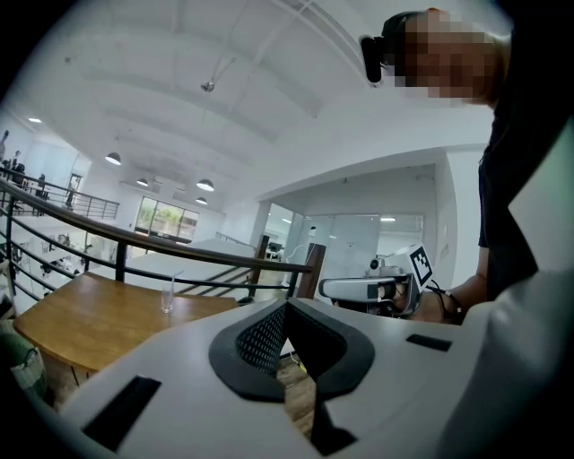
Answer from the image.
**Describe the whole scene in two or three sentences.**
The camera looks out over a pale gripper body with black jaws, in a large white room with a high ceiling and hanging lamps. On the left, a wooden table with a clear drinking vessel on it stands beside a dark railing that overlooks a lower area. On the right is a person in dark clothes with a device strapped to their head and a blurred face, near a white panel with a black-and-white square marker.

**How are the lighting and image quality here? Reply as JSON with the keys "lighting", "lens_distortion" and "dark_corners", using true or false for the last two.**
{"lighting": "bright indoor light", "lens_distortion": true, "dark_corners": true}

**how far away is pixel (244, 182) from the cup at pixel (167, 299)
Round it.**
Roughly 4.7 m

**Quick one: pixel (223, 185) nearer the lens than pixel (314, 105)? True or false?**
False

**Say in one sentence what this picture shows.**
A wide-angle view from a gripper with dark, textured jaws shows a wooden table, a railing and a person in dark clothing inside a bright white building.

